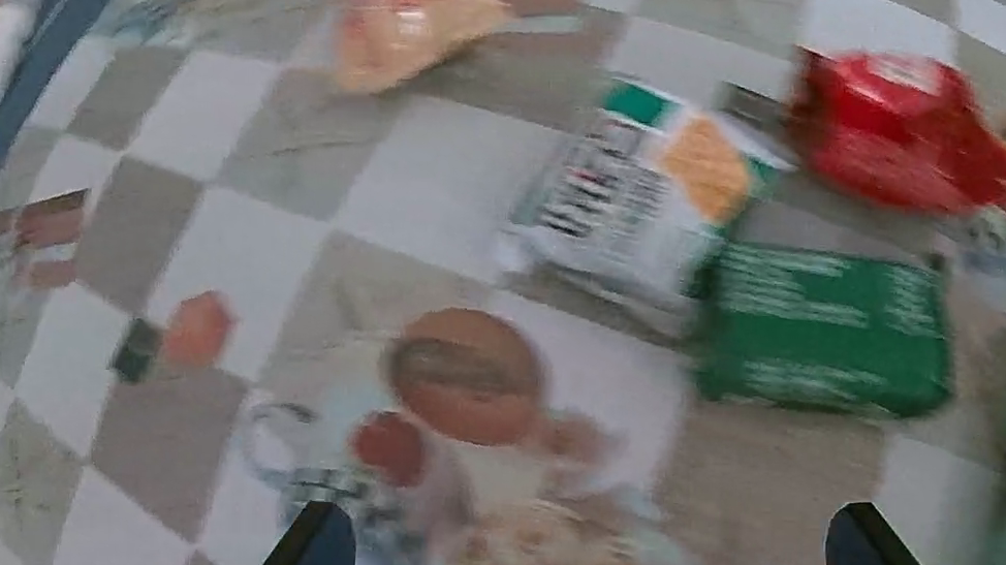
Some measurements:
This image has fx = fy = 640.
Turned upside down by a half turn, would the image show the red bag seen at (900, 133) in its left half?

yes

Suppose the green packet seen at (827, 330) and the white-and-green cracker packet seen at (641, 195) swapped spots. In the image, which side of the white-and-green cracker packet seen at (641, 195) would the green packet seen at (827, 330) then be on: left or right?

left

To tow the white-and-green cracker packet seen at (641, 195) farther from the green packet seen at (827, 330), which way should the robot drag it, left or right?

left

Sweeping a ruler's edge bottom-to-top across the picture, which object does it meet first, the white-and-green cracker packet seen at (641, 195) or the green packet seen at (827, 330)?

the green packet

